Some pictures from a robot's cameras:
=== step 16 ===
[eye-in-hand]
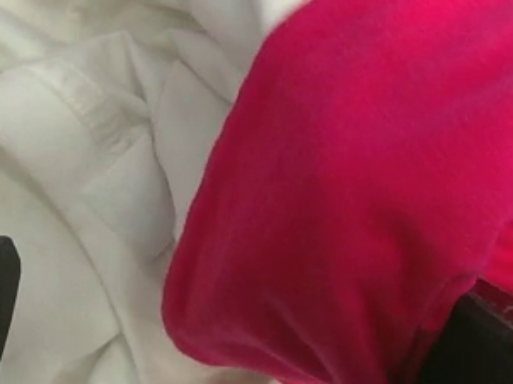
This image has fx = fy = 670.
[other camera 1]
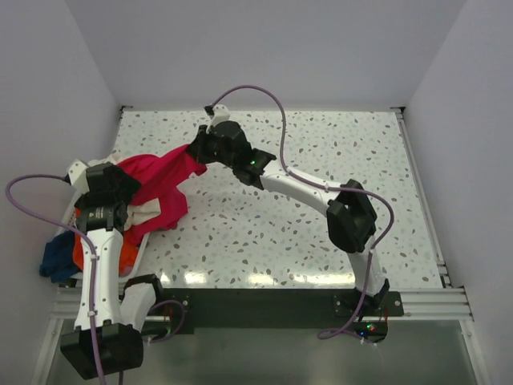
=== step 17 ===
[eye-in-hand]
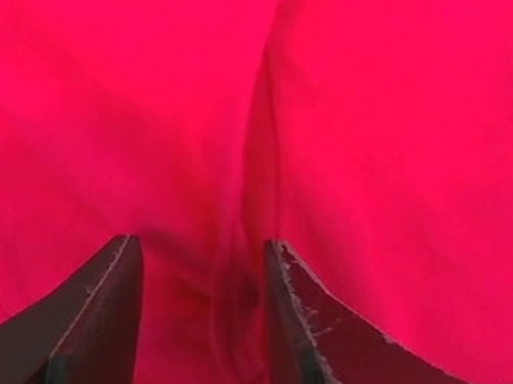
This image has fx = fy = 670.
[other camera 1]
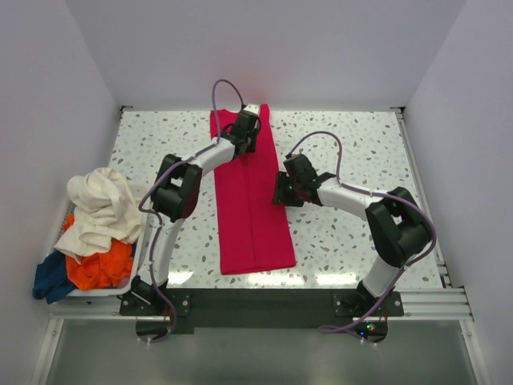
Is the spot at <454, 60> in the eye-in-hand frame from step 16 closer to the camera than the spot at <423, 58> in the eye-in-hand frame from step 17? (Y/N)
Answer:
Y
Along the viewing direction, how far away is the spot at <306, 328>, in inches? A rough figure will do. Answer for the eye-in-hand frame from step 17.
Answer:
4 inches
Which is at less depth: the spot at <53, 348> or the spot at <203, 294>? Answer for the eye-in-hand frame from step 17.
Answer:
the spot at <53, 348>
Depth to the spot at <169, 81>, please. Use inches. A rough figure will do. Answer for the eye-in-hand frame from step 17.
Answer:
7 inches
